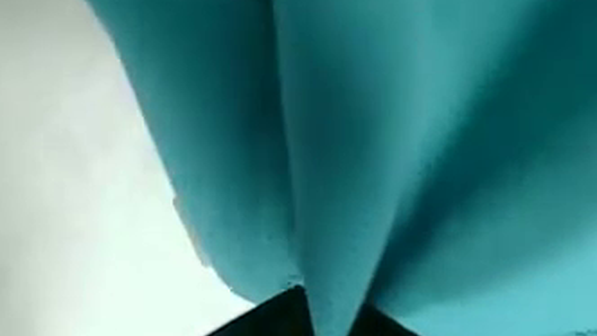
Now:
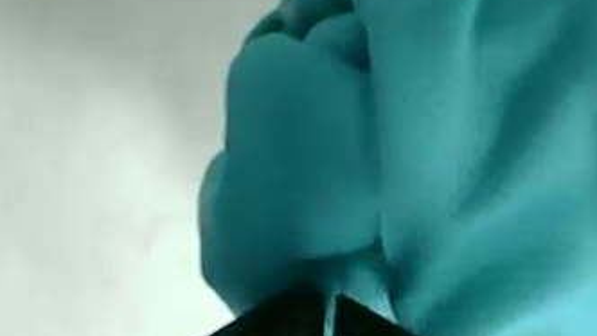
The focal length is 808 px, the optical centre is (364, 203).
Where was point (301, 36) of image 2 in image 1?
out of view
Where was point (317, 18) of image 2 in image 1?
out of view
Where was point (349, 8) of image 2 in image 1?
out of view
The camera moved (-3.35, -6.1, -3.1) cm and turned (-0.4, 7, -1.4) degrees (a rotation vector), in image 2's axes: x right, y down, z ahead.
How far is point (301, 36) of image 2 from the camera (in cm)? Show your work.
Match in image 1: out of view, so can't triangulate
Depth by eye ~ 12.8 cm
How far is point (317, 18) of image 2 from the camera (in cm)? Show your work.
Match in image 1: out of view, so can't triangulate
Depth by eye ~ 12.6 cm
